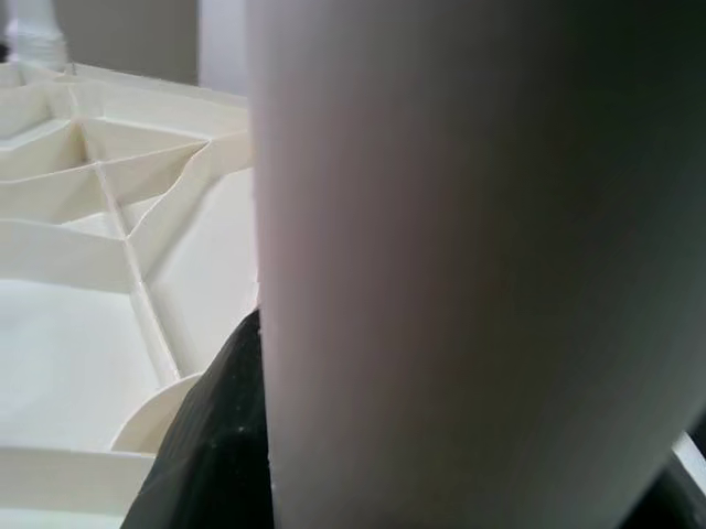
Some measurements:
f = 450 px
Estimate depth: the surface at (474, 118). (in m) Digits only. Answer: 0.045
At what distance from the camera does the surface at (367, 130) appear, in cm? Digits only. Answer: 4.8
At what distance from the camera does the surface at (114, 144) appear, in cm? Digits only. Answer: 32.9
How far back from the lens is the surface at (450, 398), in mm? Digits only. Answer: 56
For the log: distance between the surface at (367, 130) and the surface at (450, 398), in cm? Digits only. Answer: 3.4
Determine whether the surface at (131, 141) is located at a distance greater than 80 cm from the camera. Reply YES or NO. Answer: NO.
